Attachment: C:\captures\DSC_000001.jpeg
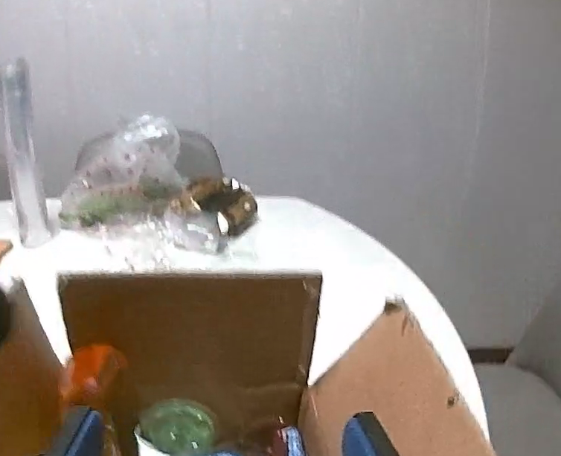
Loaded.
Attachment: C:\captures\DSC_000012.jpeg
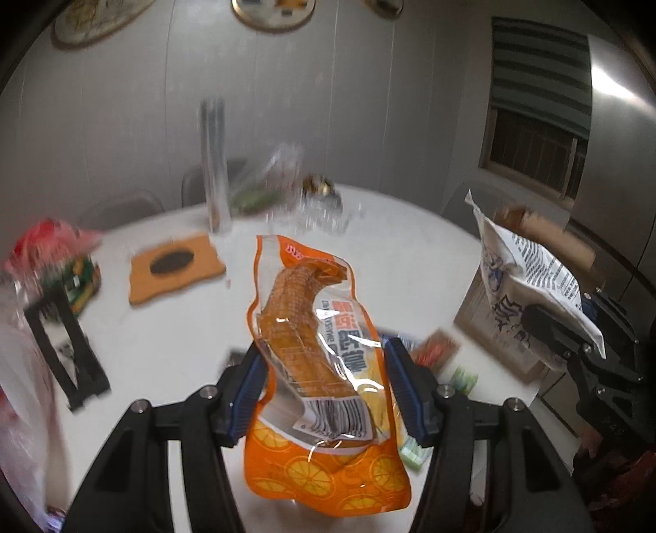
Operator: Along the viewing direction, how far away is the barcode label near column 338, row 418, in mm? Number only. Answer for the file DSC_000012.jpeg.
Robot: 99
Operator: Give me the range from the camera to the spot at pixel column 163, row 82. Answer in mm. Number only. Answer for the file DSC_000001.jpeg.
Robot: 1189
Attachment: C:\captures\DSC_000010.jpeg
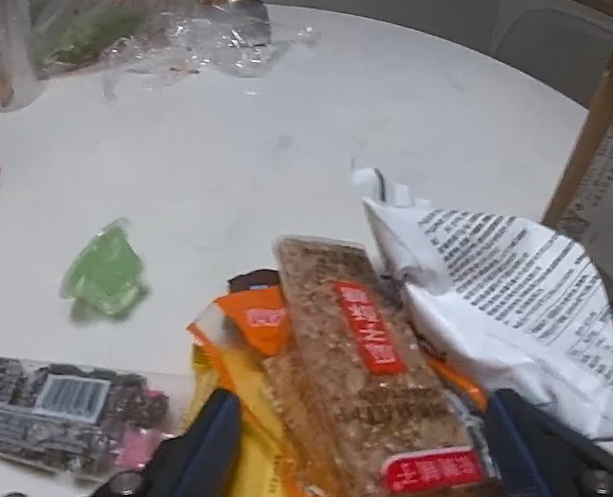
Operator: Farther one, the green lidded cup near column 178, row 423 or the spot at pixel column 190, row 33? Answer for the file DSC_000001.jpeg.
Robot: spot at pixel column 190, row 33
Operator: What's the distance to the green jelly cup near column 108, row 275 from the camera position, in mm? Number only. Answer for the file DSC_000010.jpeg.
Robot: 175
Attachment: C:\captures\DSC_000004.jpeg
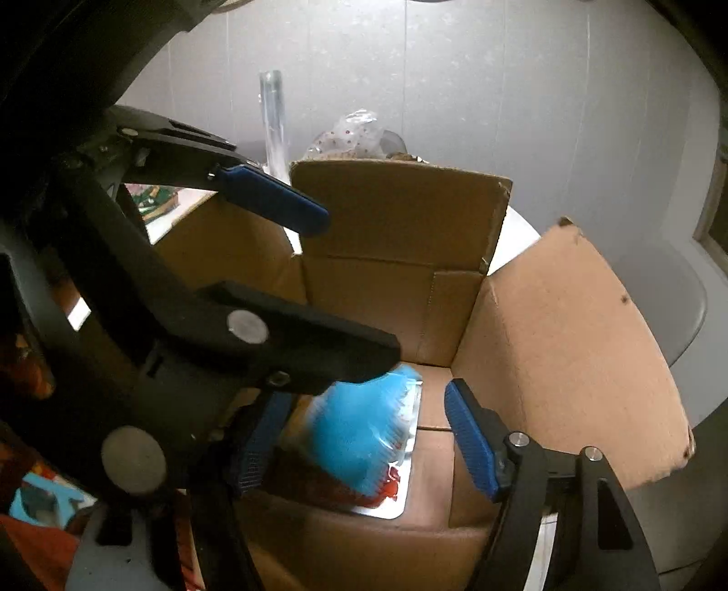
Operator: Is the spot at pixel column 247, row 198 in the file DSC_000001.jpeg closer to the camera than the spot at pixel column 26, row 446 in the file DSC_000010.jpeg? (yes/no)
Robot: No.
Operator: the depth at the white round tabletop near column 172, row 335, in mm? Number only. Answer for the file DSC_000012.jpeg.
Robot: 285
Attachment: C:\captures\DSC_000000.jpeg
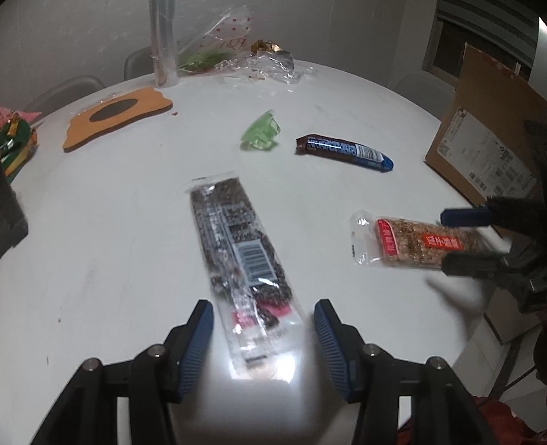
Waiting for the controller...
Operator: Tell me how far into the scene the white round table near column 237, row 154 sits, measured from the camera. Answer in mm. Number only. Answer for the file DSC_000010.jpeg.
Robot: 291
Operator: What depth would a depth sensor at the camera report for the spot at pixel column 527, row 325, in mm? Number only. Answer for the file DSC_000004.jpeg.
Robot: 125
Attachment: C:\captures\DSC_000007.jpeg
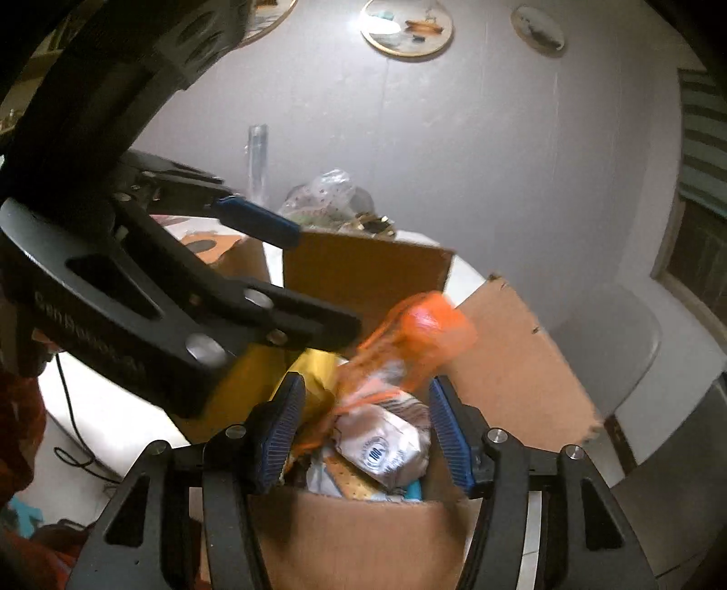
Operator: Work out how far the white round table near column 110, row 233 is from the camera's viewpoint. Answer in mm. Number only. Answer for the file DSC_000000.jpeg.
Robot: 151
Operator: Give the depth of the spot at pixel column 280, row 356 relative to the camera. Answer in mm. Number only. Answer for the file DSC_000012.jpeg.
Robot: 113
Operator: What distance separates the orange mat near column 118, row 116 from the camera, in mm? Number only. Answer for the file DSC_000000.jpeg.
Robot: 282
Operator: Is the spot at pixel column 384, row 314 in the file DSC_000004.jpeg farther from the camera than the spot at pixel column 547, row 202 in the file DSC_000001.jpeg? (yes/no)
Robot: No.
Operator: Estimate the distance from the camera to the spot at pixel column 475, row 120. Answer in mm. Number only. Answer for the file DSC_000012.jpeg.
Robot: 1417
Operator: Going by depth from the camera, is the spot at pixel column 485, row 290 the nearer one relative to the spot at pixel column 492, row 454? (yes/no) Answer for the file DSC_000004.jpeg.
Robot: No.
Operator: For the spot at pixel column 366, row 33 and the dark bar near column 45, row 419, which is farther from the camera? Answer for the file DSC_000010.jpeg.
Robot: spot at pixel column 366, row 33
